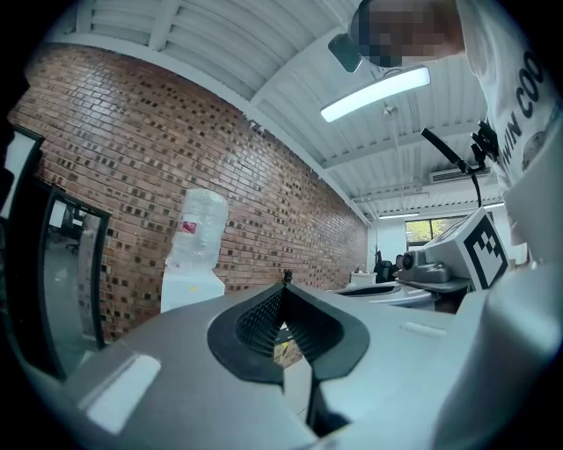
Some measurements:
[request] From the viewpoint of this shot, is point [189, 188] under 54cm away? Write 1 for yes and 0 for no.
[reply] 0
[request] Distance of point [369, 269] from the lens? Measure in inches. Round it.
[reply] It's about 152in away.
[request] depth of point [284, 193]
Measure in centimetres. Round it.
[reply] About 153cm.
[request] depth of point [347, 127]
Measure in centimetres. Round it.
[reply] I'd say 159cm.
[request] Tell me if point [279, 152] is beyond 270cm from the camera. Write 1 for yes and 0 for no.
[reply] 0
